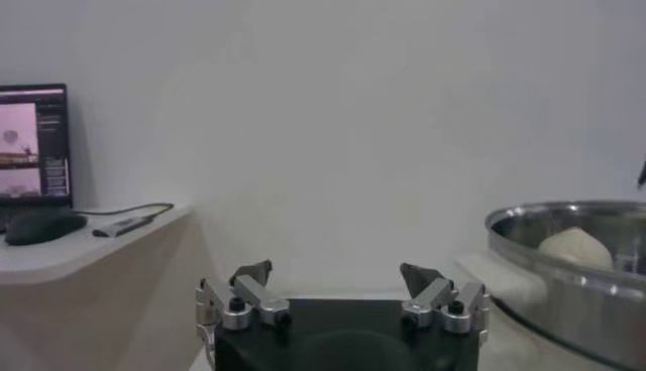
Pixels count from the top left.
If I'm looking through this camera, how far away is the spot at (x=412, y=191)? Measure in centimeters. 66.6
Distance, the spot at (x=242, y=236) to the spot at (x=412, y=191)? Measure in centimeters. 36.1
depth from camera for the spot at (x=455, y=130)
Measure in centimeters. 64.7
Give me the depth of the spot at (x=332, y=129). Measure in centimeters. 65.7
